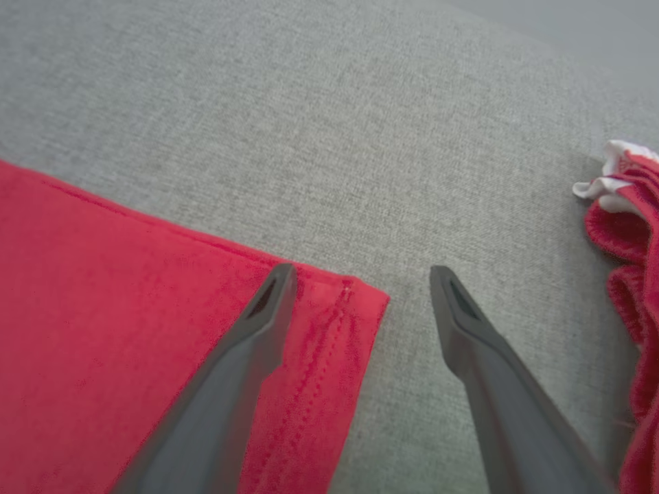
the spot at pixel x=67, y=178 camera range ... 114 millimeters
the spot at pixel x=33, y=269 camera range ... 101 millimeters
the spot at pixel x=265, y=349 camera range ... 83 millimeters
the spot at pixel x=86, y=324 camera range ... 97 millimeters
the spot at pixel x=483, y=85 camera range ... 162 millimeters
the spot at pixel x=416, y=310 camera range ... 112 millimeters
